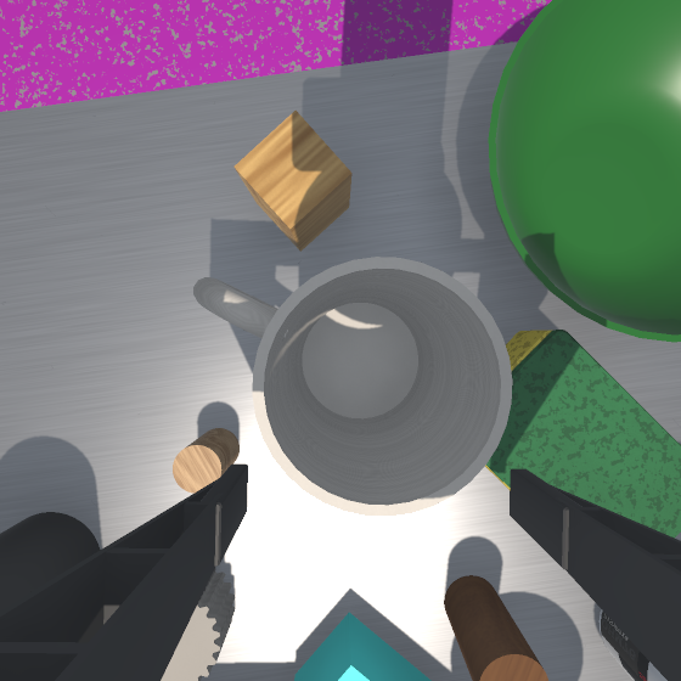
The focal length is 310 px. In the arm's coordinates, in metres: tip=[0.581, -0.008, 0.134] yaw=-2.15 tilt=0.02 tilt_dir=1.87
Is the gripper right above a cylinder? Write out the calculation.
Cylinder: at (206, 460)
Spot straight below the gripper: (367, 444)
Offset right in the picture ≈ -0.077 m
Offset up in the picture ≈ 0.000 m
Picture right, in the arm's axes = (cos(yaw), sin(yaw)) = (cos(-2.15), sin(-2.15)) = (-0.547, -0.837)
Picture up, in the arm's axes = (-sin(yaw), cos(yaw)) = (0.837, -0.547)
Move = offset right * picture right + offset up * picture up = -0.077 * (-0.547, -0.837) + 0.000 * (0.837, -0.547) = (0.042, 0.064) m
Target = tip + move = (0.581, -0.008) + (0.042, 0.064) = (0.623, 0.056) m
Length of the move = sqrt(0.042^2 + 0.064^2) = 0.077 m
Lined up (within 0.02 m)? 0.077 >= 0.02, so no
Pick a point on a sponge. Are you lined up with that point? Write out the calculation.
Sponge: at (586, 433)
Spot straight below the gripper: (367, 444)
Offset right in the picture ≈ 0.093 m
Offset up in the picture ≈ 0.018 m
Picture right, in the arm's axes = (cos(yaw), sin(yaw)) = (cos(-2.15), sin(-2.15)) = (-0.547, -0.837)
Picture up, in the arm's axes = (-sin(yaw), cos(yaw)) = (0.837, -0.547)
Move = offset right * picture right + offset up * picture up = 0.093 * (-0.547, -0.837) + 0.018 * (0.837, -0.547) = (-0.036, -0.088) m
Target = tip + move = (0.581, -0.008) + (-0.036, -0.088) = (0.545, -0.096) m
Length of the move = sqrt((-0.036)^2 + (-0.088)^2) = 0.095 m
Lined up (within 0.02 m)? 0.095 >= 0.02, so no
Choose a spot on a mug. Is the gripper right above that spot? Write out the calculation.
Mug: at (375, 382)
Spot straight below the gripper: (367, 444)
Offset right in the picture ≈ 0.003 m
Offset up in the picture ≈ 0.034 m
Picture right, in the arm's axes = (cos(yaw), sin(yaw)) = (cos(-2.15), sin(-2.15)) = (-0.547, -0.837)
Picture up, in the arm's axes = (-sin(yaw), cos(yaw)) = (0.837, -0.547)
Move = offset right * picture right + offset up * picture up = 0.003 * (-0.547, -0.837) + 0.034 * (0.837, -0.547) = (0.027, -0.021) m
Target = tip + move = (0.581, -0.008) + (0.027, -0.021) = (0.608, -0.029) m
Length of the move = sqrt(0.027^2 + (-0.021)^2) = 0.034 m
Lined up (within 0.02 m)? 0.034 >= 0.02, so no
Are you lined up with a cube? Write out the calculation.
Cube: at (297, 180)
Spot straight below the gripper: (367, 444)
Offset right in the picture ≈ -0.037 m
Offset up in the picture ≈ 0.124 m
Picture right, in the arm's axes = (cos(yaw), sin(yaw)) = (cos(-2.15), sin(-2.15)) = (-0.547, -0.837)
Picture up, in the arm's axes = (-sin(yaw), cos(yaw)) = (0.837, -0.547)
Move = offset right * picture right + offset up * picture up = -0.037 * (-0.547, -0.837) + 0.124 * (0.837, -0.547) = (0.124, -0.037) m
Target = tip + move = (0.581, -0.008) + (0.124, -0.037) = (0.705, -0.045) m
Length of the move = sqrt(0.124^2 + (-0.037)^2) = 0.129 m
Lined up (within 0.02 m)? 0.129 >= 0.02, so no
